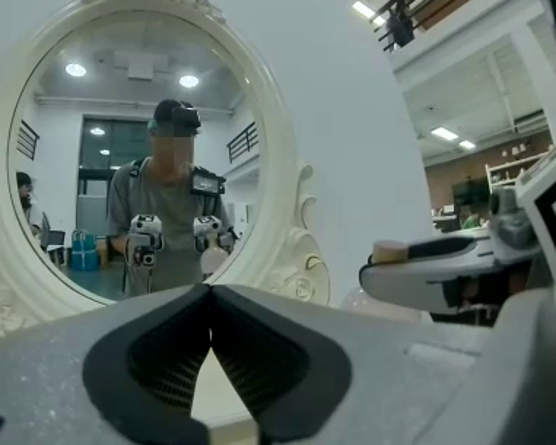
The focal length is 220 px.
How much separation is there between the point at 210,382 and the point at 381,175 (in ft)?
2.094

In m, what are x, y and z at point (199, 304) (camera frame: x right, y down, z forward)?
(-0.034, 0.038, 0.095)

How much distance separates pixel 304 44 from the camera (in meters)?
0.505

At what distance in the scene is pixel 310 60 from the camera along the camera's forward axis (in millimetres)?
508

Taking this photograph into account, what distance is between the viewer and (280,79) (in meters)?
0.435

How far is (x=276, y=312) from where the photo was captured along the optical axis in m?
0.088

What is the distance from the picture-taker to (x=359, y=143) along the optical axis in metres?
0.589

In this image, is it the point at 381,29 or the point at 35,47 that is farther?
the point at 381,29

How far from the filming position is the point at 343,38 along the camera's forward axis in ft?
2.151

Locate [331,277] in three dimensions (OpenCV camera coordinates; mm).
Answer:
(114, 116, 484)

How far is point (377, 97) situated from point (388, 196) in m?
0.359

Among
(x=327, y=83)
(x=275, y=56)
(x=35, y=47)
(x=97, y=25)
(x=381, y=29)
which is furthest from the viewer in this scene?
(x=381, y=29)

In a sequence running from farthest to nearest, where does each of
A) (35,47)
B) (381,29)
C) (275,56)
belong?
1. (381,29)
2. (275,56)
3. (35,47)

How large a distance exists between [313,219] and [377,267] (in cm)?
26.2

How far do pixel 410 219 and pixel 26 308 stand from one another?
0.963 m

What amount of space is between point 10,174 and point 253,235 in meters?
0.402

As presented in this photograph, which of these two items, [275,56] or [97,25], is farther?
[275,56]

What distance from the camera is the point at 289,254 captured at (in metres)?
0.400

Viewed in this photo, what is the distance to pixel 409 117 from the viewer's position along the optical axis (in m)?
0.888

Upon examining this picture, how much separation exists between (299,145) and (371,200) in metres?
0.267

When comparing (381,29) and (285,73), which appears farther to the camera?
(381,29)

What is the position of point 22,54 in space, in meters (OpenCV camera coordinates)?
(-0.382, -0.253, 0.124)

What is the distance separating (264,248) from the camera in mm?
360
